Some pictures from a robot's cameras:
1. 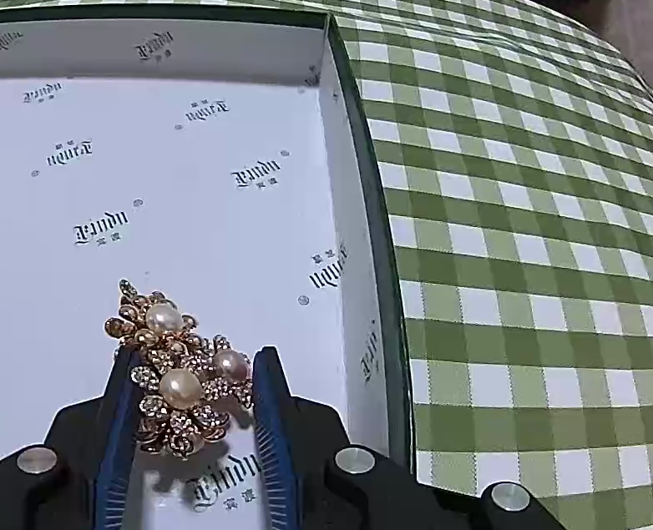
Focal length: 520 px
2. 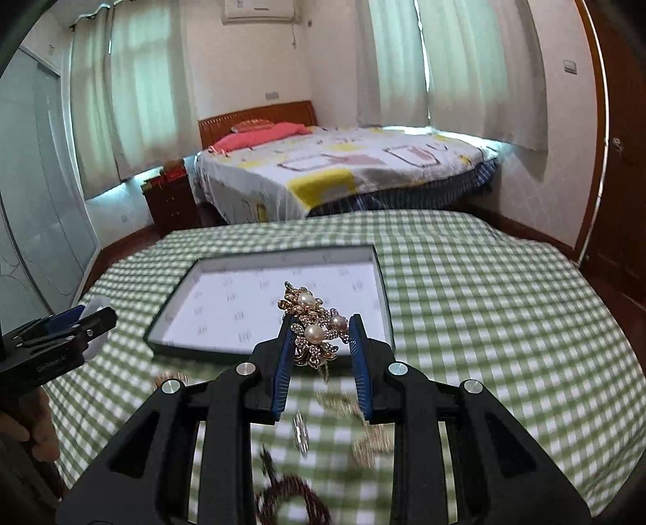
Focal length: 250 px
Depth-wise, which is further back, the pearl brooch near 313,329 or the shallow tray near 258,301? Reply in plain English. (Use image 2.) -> The shallow tray is further.
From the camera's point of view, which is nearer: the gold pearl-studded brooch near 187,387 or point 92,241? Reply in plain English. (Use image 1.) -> The gold pearl-studded brooch near 187,387, by the look of it.
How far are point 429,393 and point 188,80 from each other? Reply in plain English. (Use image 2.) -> I'd say 273.0 centimeters.
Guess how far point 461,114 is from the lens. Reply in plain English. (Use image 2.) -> About 123.7 centimeters from the camera.
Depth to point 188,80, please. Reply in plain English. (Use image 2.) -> Close to 166.5 centimeters.
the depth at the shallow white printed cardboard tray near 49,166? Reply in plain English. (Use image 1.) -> Maybe 16.9 centimeters.
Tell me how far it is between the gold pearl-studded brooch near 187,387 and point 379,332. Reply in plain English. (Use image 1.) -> Straight line: 4.7 centimeters.
